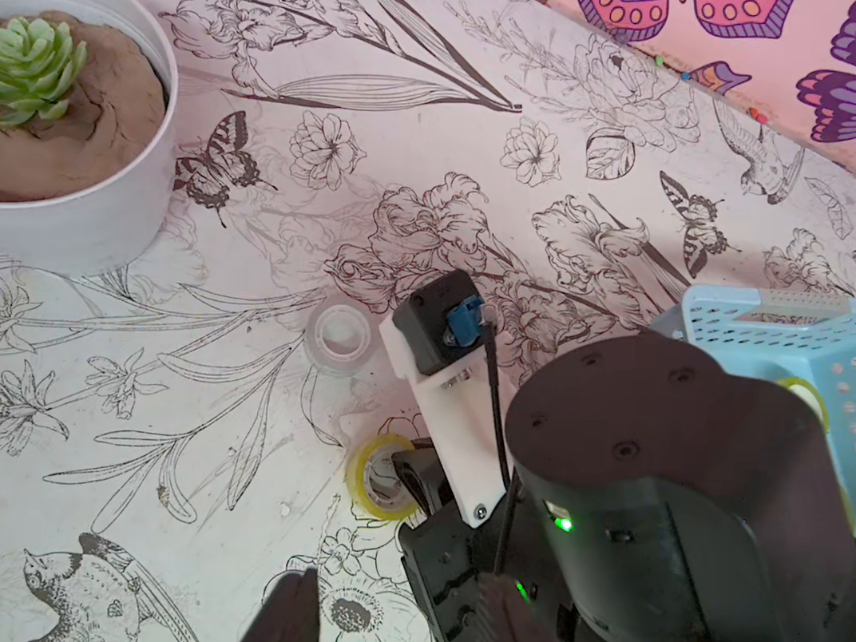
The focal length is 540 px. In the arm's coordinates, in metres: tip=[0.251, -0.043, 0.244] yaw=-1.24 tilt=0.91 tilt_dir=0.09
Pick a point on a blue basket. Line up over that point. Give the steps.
Blue basket: at (839, 344)
Spot straight below the gripper: (285, 564)
Offset right in the image ≈ 0.382 m
Offset up in the image ≈ 0.132 m
Image right, in the arm's axes = (cos(yaw), sin(yaw)) = (cos(-1.24), sin(-1.24)) = (0.325, -0.946)
Image up, in the arm's axes = (-sin(yaw), cos(yaw)) = (0.946, 0.325)
Move = offset right × image right + offset up × image up = 0.382 × (0.325, -0.946) + 0.132 × (0.946, 0.325) = (0.249, -0.318) m
Goal = tip + move = (0.251, -0.043) + (0.249, -0.318) = (0.500, -0.361) m
Length of the move = √(0.249² + (-0.318)²) = 0.404 m
Lined up before the move (within 0.02 m)? 0.404 ≥ 0.02, so no
